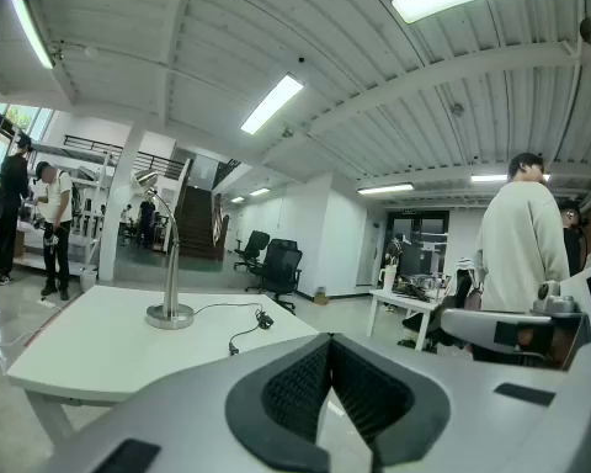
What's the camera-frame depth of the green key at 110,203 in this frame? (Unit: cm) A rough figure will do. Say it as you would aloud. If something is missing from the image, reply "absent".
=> absent
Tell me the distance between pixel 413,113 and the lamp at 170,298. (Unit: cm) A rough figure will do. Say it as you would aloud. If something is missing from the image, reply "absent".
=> two hundred seventy-five centimetres
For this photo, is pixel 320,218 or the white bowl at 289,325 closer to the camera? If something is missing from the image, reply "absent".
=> absent
